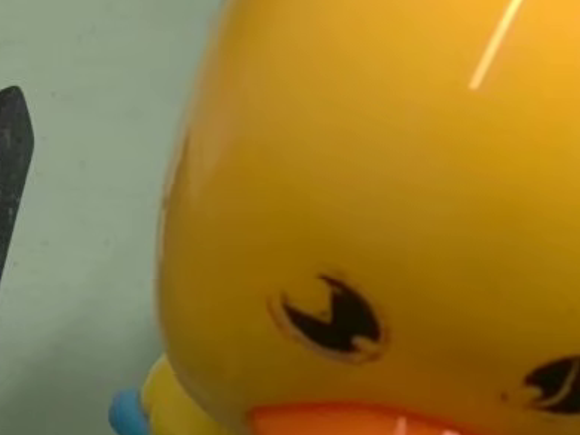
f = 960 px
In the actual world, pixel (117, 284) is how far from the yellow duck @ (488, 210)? 12.4 cm
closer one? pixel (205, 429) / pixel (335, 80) pixel (335, 80)
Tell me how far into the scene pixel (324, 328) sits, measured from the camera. 6.3 cm
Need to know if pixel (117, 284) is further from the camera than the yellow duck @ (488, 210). yep
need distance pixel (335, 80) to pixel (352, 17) 0.4 cm
